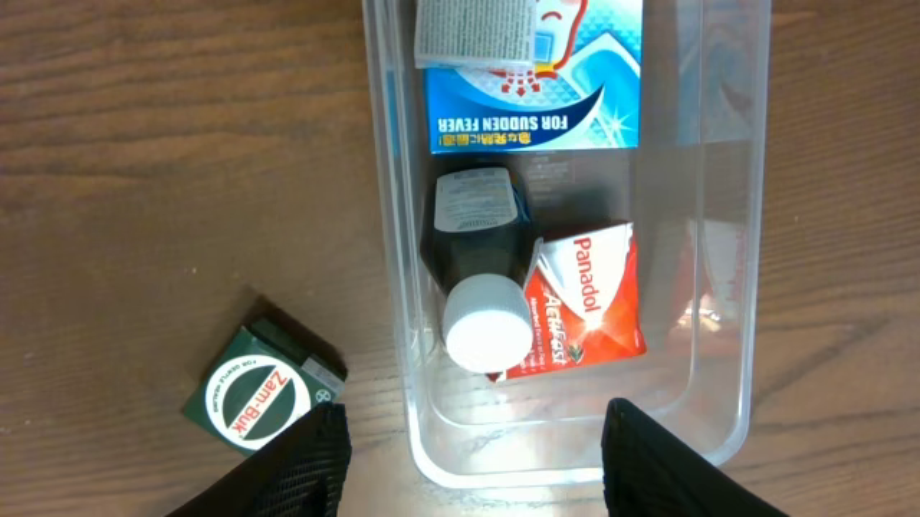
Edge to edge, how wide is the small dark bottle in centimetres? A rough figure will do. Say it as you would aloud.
four centimetres

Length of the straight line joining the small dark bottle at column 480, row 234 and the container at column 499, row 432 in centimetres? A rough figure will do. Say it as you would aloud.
sixteen centimetres

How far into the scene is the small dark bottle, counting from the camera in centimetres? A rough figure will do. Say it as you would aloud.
eighteen centimetres

